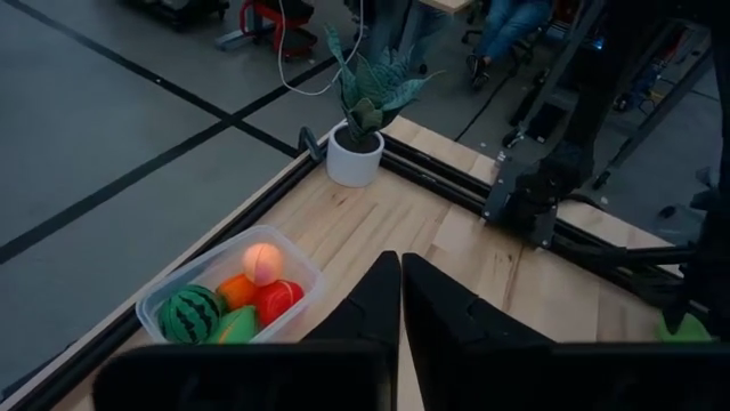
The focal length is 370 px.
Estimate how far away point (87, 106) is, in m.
2.00
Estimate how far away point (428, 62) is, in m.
3.19
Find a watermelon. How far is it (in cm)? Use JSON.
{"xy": [191, 314], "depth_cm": 37.0}
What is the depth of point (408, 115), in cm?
254.4
